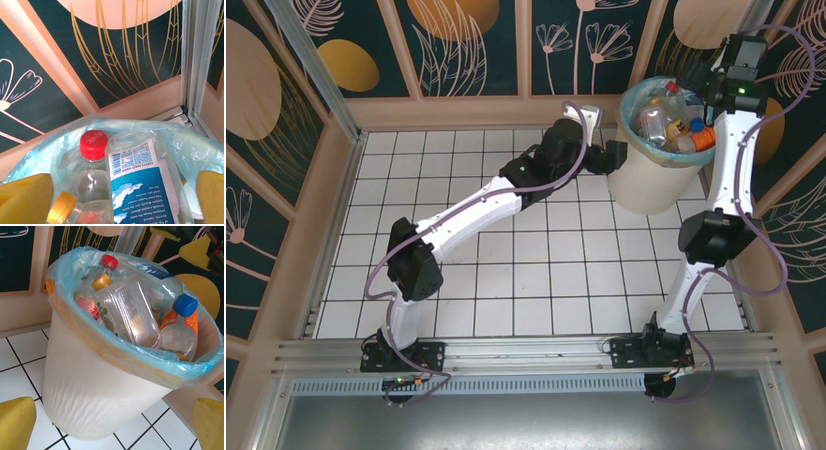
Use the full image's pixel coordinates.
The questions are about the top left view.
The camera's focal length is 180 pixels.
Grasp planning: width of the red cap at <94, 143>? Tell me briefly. 28 mm
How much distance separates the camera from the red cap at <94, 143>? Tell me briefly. About 184 mm from the camera.
